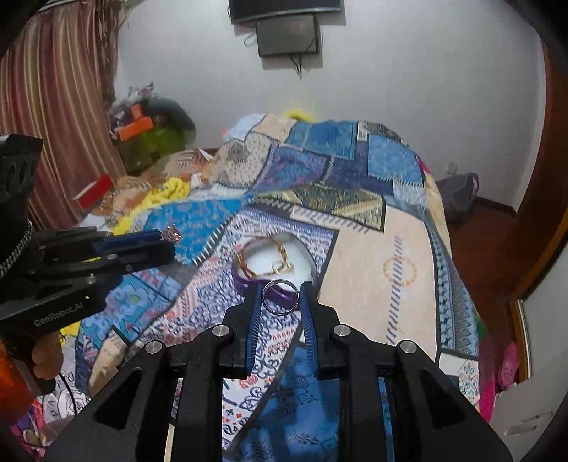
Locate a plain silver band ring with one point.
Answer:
(279, 297)

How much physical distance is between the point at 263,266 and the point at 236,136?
2.087 feet

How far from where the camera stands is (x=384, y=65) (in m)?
0.951

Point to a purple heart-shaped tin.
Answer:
[241,281]

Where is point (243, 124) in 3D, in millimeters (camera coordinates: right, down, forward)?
(-130, -440, 790)

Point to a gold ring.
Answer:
(280,265)

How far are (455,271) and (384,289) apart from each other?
0.497 feet

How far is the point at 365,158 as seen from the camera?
67.4 centimetres

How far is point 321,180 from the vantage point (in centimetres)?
61.4

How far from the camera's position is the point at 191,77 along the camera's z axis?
1.346m

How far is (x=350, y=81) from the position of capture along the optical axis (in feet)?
3.657

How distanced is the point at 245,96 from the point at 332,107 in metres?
0.638

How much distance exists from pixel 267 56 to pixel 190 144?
1.069m

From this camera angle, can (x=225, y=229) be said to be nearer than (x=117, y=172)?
Yes

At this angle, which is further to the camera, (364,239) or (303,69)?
(303,69)

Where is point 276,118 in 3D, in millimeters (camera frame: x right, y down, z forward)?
(-1, -493, 836)

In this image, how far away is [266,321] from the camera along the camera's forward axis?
0.752 ft

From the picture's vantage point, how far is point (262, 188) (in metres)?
0.576

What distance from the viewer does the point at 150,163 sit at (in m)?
1.402

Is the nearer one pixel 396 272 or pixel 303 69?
pixel 396 272
